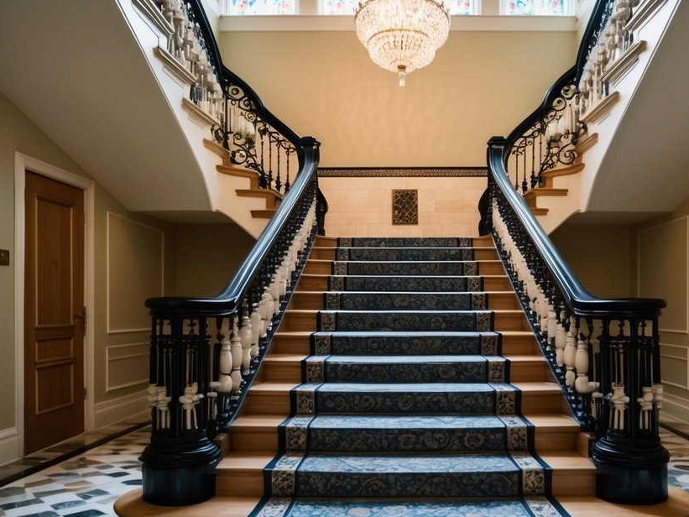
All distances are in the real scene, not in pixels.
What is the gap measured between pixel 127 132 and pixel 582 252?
4747mm

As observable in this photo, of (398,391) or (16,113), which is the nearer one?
(398,391)

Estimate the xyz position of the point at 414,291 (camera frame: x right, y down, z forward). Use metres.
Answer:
(0.59, 0.28, 4.27)

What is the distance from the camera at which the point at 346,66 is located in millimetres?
6908

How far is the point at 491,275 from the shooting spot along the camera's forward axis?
14.5 ft

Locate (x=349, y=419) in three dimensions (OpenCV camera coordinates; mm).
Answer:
(34, 885, 2836)

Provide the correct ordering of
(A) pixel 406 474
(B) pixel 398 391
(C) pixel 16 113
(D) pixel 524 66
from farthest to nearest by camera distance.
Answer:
1. (D) pixel 524 66
2. (C) pixel 16 113
3. (B) pixel 398 391
4. (A) pixel 406 474

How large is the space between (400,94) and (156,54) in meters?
3.67

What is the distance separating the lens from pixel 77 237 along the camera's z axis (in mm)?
4593

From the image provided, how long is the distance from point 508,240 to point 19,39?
11.8 ft

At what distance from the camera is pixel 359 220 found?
261 inches

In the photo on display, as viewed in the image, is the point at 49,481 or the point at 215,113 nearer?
the point at 49,481

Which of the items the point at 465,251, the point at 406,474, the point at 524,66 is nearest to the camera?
the point at 406,474

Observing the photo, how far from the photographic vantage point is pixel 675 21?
2953mm

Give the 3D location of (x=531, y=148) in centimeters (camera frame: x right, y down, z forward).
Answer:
(220, -128, 596)

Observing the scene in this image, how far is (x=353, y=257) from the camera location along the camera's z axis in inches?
195

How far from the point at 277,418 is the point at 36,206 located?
8.34 feet

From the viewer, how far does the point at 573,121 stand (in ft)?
15.6

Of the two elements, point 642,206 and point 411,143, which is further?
point 411,143

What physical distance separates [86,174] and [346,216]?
116 inches

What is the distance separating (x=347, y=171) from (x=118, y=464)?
4.33 m

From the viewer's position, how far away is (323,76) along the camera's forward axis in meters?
6.96

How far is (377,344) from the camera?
11.4 ft
